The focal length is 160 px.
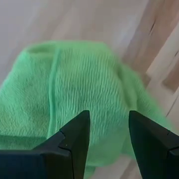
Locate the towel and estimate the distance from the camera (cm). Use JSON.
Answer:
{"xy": [56, 89], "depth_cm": 13.0}

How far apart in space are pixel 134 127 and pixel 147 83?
0.338ft

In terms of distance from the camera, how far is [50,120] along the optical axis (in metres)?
0.136

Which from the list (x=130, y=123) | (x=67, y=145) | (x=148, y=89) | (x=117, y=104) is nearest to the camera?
(x=67, y=145)

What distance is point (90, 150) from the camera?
0.145 metres

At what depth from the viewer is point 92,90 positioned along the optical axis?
13.0 cm

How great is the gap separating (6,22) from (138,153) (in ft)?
0.562

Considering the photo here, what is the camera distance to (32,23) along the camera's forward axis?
0.168 m

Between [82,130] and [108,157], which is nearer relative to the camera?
[82,130]

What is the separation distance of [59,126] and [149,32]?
0.457ft

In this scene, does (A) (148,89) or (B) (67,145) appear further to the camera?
(A) (148,89)

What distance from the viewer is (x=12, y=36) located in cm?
16.8

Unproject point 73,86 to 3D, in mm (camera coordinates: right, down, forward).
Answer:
(-12, -2, 129)

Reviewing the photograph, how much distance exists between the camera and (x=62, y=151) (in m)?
0.057

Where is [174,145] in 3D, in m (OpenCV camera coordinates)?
(0.033, 0.022, 0.060)

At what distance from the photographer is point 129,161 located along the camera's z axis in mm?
186

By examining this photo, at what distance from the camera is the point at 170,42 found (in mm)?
182

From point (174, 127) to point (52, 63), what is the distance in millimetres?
159
